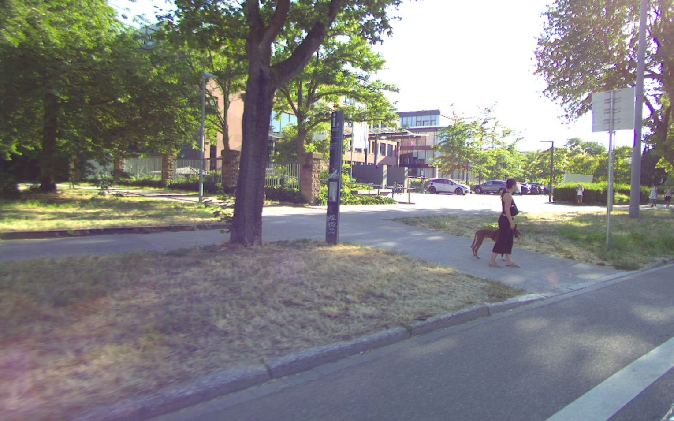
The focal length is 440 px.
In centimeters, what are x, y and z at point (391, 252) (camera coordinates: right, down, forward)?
(106, 77, 853)

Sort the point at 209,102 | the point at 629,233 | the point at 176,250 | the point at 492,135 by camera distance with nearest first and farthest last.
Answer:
1. the point at 176,250
2. the point at 629,233
3. the point at 209,102
4. the point at 492,135

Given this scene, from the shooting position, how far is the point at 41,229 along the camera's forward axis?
8787 millimetres

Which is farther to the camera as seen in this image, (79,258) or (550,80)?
(550,80)

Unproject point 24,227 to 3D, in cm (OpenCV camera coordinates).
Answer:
(-625, 32, 874)

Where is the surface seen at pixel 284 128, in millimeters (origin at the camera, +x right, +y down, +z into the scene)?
(-3510, -5245, 28735)

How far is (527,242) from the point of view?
10955 mm

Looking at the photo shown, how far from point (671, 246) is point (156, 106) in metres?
16.9

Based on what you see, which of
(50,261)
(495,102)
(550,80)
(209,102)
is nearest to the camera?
(50,261)

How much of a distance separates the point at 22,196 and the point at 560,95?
28466mm

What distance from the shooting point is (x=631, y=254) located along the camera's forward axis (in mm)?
9791

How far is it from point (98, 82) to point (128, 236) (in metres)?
7.59

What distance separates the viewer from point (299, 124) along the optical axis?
65.3 ft

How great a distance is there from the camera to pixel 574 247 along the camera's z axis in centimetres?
1083

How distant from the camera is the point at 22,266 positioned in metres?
5.93

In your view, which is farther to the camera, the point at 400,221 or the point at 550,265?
the point at 400,221

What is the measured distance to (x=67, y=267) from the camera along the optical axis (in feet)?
19.3

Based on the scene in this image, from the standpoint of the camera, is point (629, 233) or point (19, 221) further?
point (629, 233)

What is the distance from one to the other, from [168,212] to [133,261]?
599 cm

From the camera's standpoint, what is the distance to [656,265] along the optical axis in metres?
9.15

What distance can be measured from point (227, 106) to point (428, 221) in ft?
102

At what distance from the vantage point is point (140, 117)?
1845 centimetres

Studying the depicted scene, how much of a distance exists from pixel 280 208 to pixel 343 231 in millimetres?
5346
